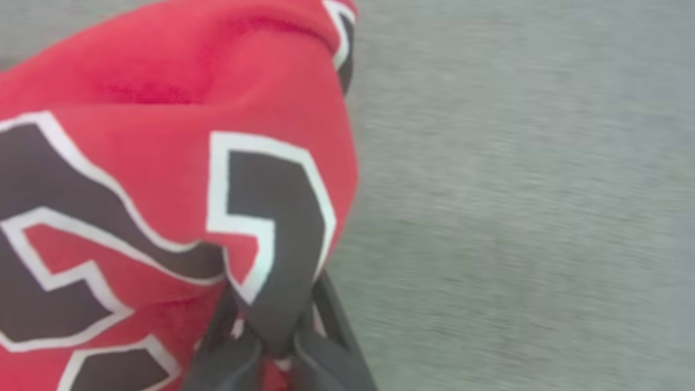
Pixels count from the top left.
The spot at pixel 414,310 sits 18.5 cm from the camera.
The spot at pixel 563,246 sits 20.1 cm from the camera.
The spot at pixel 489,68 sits 21.3 cm from the camera.
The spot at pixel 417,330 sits 18.4 cm from the camera.
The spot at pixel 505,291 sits 19.3 cm from the camera.
